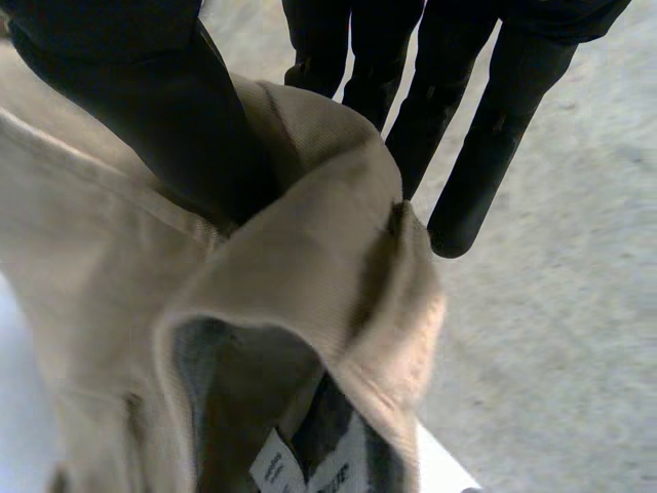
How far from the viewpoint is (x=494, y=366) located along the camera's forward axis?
0.696 metres

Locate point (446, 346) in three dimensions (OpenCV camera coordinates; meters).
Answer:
(0.218, 0.187, 0.728)

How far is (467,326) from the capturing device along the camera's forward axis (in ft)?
2.338

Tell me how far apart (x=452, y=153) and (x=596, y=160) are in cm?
22.1

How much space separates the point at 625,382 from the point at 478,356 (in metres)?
0.215

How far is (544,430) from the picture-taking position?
66.9cm

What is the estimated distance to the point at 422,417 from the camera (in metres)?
0.752

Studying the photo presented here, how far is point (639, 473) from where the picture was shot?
0.620m

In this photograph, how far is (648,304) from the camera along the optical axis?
0.607m

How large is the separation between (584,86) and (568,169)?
0.432ft

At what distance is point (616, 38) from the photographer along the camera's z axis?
0.616 metres

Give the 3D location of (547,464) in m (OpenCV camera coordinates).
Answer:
(0.372, 0.370, 0.669)

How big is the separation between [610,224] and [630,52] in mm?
261

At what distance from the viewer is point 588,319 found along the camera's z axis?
639 millimetres
